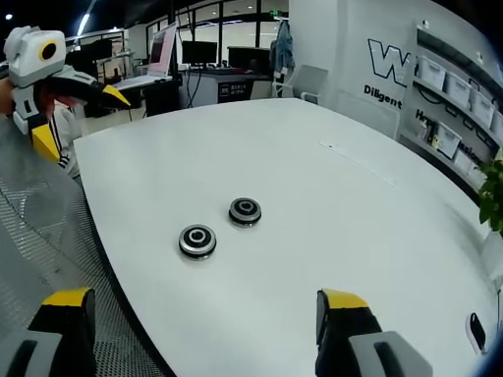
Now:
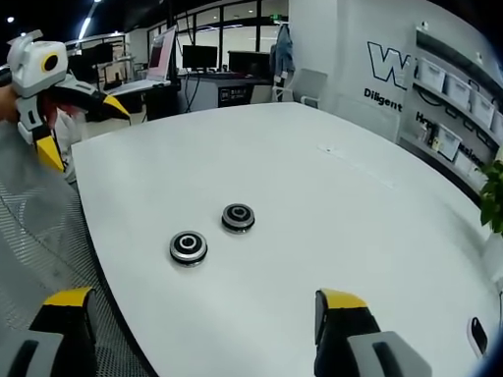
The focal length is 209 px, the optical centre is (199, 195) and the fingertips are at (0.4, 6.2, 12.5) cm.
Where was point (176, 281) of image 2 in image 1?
[185, 274]
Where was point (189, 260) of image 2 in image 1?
[198, 254]
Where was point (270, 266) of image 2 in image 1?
[277, 260]
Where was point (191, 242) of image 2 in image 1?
[200, 236]
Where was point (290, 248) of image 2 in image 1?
[295, 242]
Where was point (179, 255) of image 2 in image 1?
[188, 249]
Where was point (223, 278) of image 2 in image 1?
[230, 273]
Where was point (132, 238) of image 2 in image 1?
[139, 232]
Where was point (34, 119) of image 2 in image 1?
[30, 108]
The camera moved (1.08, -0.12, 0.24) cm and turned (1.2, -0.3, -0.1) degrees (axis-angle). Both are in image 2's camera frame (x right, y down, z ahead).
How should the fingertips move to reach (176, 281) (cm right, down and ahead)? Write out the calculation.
Match in image 1: (185, 274)
Lens distortion: too large to triangulate
Depth ≈ 21.1 cm
Right of the camera ≈ -2.5 cm
Down from the camera ≈ 9.3 cm
From the fingertips = (right, down, depth) - fingertips = (-2.5, 9.3, 21.1) - (0.4, 6.2, 12.5) = (-2.9, 3.1, 8.6) cm
Between the fingers? no
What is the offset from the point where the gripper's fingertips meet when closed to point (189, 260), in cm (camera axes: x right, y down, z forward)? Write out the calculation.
Match in image 1: (198, 254)
Lens distortion: small
Without the rotation = (198, 254) rotated by (-1.2, 0.3, 0.1) degrees = (199, 259)
Disparity in x = 199 - 189 = 10 px
Pixels from centre = 199 - 199 = 0 px
Depth = (focal length × move right - pixels from centre × move ahead) / disparity = (209 × 1.08 - 0 × 0.24) / 10 = (225.72 - 0) / 10 = 225.72 / 10 = 22.6 cm
Right of the camera ≈ -1.1 cm
Down from the camera ≈ 7.3 cm
From the fingertips = (right, down, depth) - fingertips = (-1.1, 7.3, 22.6) - (0.4, 6.2, 12.5) = (-1.5, 1.1, 10.1) cm
Between the fingers? no
